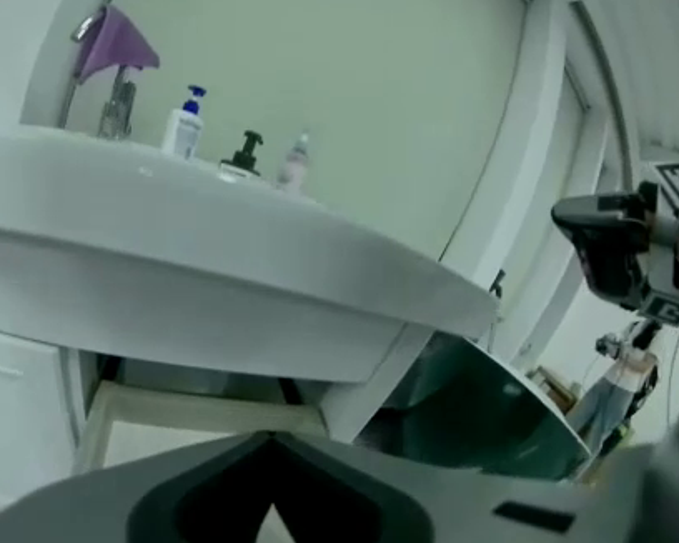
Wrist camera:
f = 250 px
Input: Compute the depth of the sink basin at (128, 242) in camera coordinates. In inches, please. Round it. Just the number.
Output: 3
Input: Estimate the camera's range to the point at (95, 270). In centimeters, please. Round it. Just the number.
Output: 10
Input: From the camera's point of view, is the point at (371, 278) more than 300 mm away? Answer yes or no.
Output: No.
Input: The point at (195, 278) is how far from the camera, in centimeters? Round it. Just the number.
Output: 13
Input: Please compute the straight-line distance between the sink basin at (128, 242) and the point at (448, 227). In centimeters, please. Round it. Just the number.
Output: 129
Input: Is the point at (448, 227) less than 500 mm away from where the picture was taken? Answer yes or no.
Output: No.
